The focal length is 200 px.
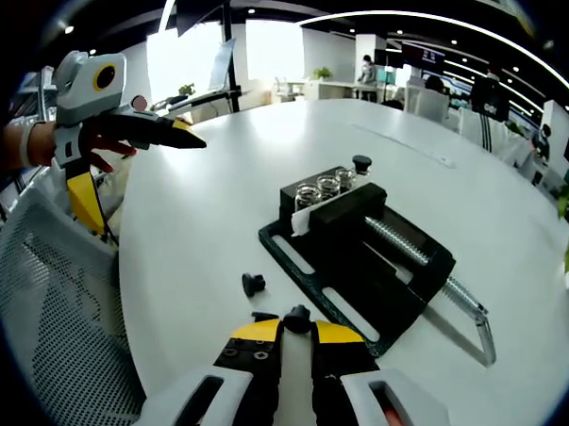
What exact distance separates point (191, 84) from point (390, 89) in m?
3.658

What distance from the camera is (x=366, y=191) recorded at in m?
0.167

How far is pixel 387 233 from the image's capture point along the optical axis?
137 mm

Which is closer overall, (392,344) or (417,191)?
(392,344)

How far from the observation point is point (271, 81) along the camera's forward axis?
13.244 feet

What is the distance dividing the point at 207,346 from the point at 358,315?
0.112m

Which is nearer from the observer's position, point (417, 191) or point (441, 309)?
point (441, 309)

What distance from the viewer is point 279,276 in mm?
158

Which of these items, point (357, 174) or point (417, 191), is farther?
point (417, 191)

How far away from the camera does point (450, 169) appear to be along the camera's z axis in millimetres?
309

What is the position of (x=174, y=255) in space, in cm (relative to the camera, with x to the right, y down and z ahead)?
(-11.3, 4.2, 17.9)

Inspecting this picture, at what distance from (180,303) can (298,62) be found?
5390mm

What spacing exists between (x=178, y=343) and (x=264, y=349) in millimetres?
93

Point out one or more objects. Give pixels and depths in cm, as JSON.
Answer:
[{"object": "loose stopper", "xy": [254, 285], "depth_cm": 14.0}, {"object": "black vise", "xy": [365, 243], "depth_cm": 15.4}, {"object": "dark rubber stopper", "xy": [360, 162], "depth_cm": 17.0}]

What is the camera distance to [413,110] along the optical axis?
1516mm

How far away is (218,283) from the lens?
0.506 ft

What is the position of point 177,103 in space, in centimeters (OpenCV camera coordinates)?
(-46.1, -47.9, 68.1)

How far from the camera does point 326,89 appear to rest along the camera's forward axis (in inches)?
133.62
